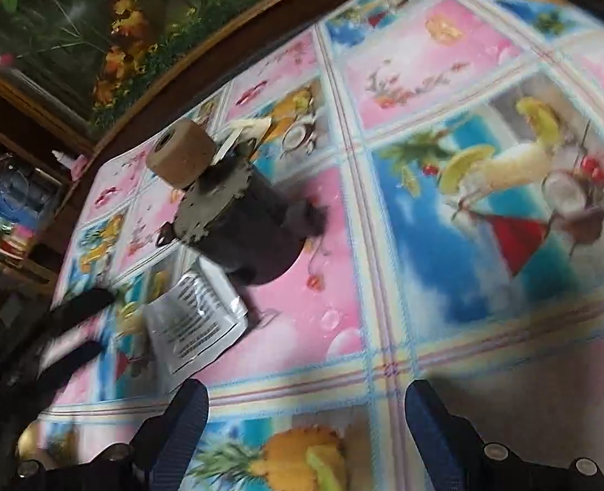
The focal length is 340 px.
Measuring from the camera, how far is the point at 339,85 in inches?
10.52

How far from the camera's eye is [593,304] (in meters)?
0.09

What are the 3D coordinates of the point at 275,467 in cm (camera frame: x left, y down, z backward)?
(1.3, 10.2, -13.3)

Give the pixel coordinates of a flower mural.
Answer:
(51,5)

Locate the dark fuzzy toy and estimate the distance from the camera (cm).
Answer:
(250, 230), 17.1 cm

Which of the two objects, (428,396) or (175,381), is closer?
(428,396)

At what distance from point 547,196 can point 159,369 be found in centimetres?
25.5

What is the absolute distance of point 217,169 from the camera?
0.596ft

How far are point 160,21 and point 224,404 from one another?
1187 mm

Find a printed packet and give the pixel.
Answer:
(195, 324)

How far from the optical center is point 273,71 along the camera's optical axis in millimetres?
368

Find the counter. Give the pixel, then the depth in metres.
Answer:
[558, 341], 0.097 metres

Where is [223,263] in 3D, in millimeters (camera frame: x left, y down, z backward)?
(43, 9, -182)

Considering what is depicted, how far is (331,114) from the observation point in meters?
0.25

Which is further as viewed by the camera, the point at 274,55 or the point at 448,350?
the point at 274,55

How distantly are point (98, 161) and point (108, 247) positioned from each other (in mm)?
1063

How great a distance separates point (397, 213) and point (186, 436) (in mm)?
139

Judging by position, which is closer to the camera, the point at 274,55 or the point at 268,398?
the point at 268,398

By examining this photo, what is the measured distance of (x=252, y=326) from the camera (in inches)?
7.17

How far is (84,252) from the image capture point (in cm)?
41.3

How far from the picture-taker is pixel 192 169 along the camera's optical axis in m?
0.16

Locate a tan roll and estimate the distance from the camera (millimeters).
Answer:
(181,156), 153 millimeters
